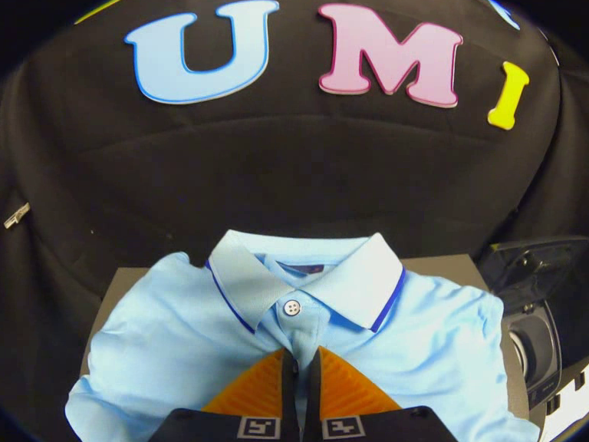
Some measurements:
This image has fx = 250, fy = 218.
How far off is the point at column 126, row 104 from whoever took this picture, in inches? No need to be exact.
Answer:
16 inches
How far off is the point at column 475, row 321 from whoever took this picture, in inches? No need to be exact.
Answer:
5 inches
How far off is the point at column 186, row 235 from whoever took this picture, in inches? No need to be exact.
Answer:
27 inches
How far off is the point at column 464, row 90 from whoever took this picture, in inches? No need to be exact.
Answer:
18 inches
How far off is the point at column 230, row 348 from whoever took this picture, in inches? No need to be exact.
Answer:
5 inches
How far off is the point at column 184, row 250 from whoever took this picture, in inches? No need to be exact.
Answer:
29 inches
